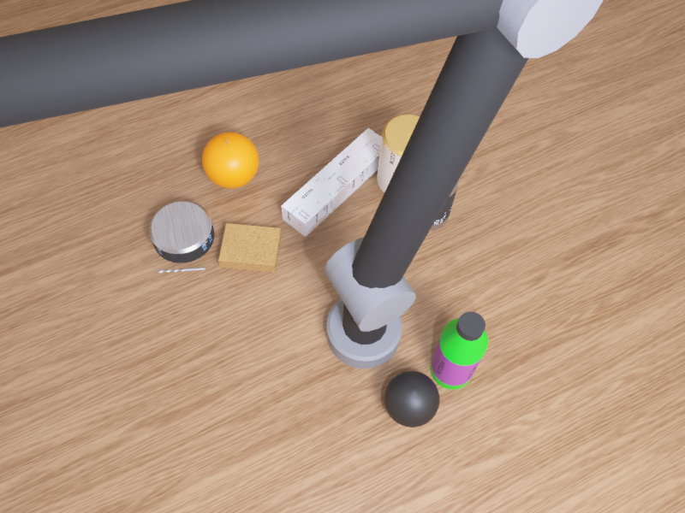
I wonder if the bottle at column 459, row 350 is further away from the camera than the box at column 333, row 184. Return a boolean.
False

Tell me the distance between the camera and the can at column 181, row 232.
Roughly 945 millimeters

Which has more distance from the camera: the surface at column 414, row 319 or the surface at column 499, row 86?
The surface at column 414, row 319

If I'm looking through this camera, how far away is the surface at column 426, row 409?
Roughly 811 millimeters

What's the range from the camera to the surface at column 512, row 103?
Roughly 1117 millimeters

